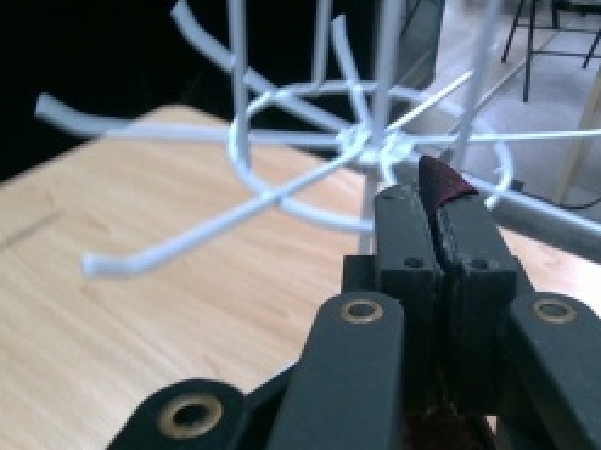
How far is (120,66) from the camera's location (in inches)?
51.03

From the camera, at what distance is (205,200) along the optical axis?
500 millimetres

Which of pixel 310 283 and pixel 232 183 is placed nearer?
pixel 310 283

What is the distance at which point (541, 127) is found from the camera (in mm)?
1902

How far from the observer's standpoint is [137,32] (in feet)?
4.25

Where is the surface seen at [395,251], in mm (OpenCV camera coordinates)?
(15, 4, 84)

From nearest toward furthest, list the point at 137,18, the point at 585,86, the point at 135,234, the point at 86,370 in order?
the point at 86,370 < the point at 135,234 < the point at 137,18 < the point at 585,86

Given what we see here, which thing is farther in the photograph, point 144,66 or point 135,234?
point 144,66

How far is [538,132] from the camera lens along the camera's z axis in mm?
1880

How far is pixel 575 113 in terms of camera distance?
1.99 meters

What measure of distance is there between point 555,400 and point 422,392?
3.0 cm

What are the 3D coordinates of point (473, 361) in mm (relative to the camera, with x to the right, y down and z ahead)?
(26, 21, 79)

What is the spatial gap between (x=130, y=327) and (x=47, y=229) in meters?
0.14

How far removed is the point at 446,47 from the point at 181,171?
2.33m

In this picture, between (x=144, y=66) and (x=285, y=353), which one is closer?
(x=285, y=353)

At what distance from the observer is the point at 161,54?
1.37 metres

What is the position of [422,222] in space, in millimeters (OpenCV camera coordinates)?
(22, 0, 93)

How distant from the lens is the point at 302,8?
138.1 cm

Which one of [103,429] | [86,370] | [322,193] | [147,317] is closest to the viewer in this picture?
[103,429]

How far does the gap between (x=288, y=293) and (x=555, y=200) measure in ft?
4.69

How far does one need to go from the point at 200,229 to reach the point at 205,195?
6.4 centimetres

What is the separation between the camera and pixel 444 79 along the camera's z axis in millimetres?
2238

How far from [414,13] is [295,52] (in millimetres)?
823
